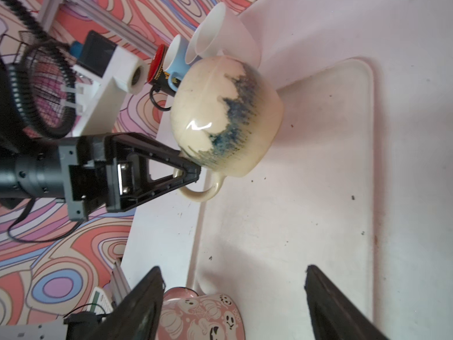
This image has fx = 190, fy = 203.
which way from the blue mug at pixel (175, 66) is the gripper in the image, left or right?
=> Right.
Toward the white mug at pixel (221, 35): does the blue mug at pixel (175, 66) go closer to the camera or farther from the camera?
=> Closer.
